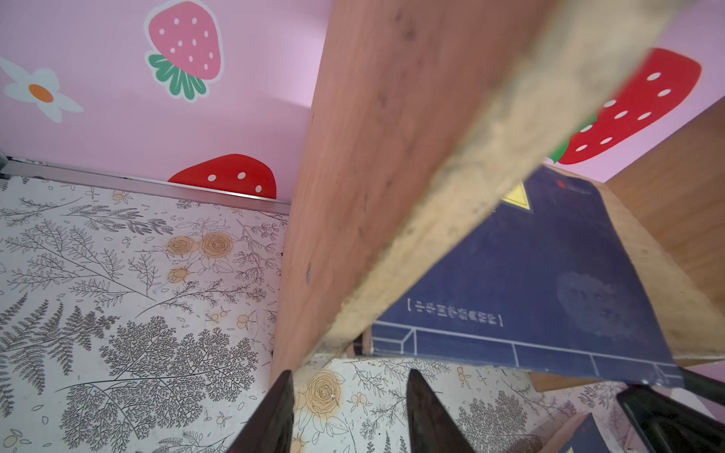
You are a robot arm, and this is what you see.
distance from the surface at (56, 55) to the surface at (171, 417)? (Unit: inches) Looks like 14.1 inches.
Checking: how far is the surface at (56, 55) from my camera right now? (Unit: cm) It's roughly 25.7 centimeters from the lens.
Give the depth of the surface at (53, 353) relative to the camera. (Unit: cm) Close to 23.3 centimeters.
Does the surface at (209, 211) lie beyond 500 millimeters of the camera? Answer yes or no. No.
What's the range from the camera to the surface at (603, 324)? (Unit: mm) The depth is 132 millimeters.
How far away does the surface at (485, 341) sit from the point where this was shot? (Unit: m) The camera is 0.105 meters from the surface at (485, 341).
